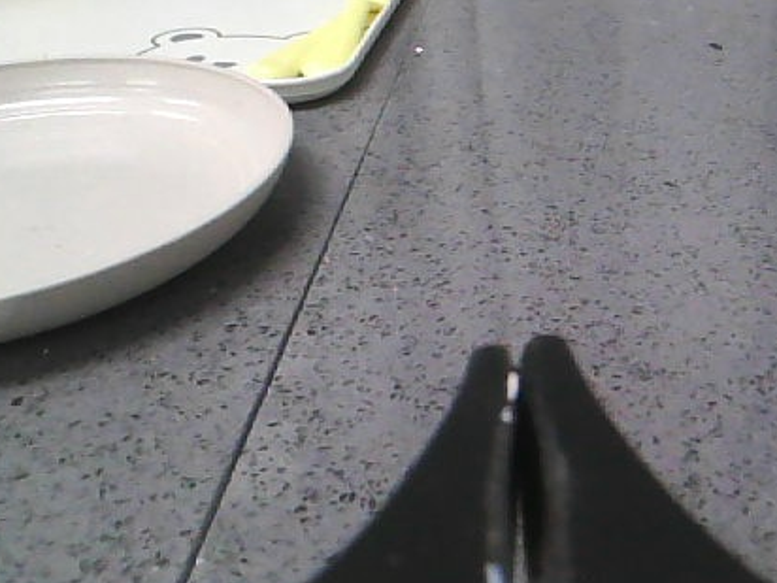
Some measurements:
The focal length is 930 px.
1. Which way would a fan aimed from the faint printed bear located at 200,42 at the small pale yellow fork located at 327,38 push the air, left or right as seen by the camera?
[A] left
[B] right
[B]
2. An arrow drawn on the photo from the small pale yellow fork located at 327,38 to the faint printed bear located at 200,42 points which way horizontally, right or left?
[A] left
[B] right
[A]
